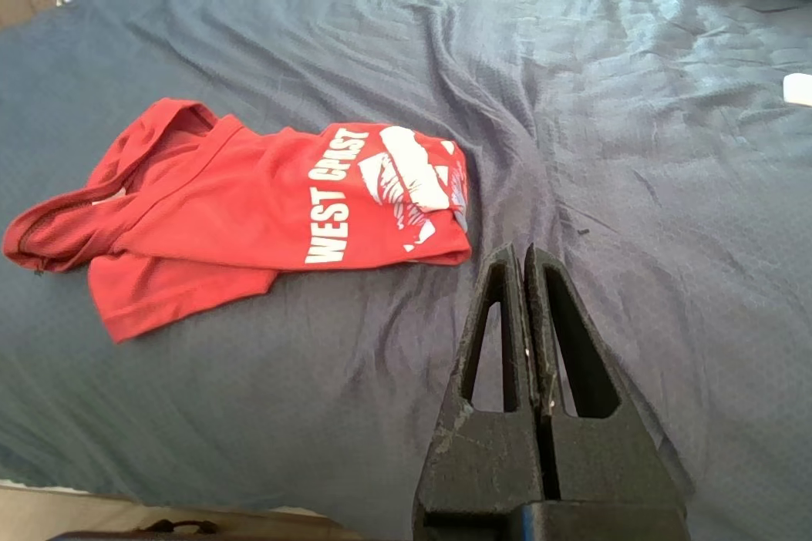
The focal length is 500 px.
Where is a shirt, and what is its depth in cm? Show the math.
Pixel: (236, 208)
Edges: (3, 252), (459, 147)
Size in pixels = √((459 - 3)² + (252 - 147)²) = 468 px
Actual size ≈ 31.8 cm
Depth = focal length · actual size / size in pixels = 500 · 31.8 / 468 = 34.0 cm
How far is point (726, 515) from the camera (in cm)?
27.7
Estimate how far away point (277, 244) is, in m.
0.34
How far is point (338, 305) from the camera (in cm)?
32.7
